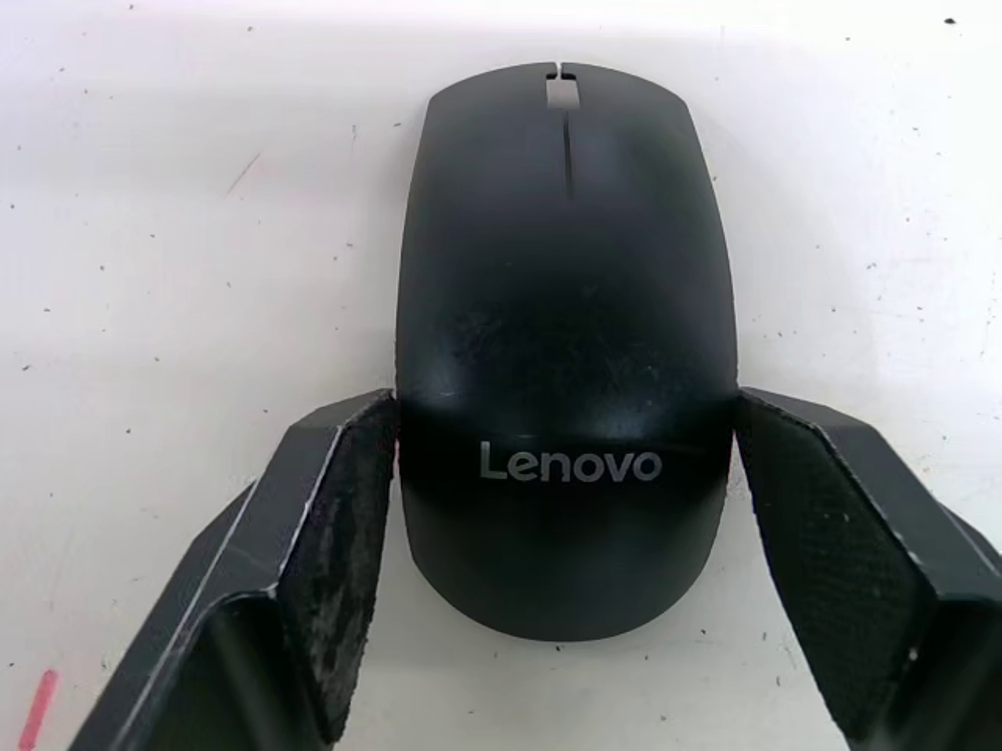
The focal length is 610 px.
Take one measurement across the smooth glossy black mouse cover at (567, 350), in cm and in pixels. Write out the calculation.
True size ~ 5.6 cm
Opposite edges: (396, 356), (734, 346)
Size in the image = sqrt((734 - 396)**2 + (356 - 346)**2) = 338 px
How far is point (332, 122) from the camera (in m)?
0.14
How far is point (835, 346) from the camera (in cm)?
12.0
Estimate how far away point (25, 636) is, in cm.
10.1
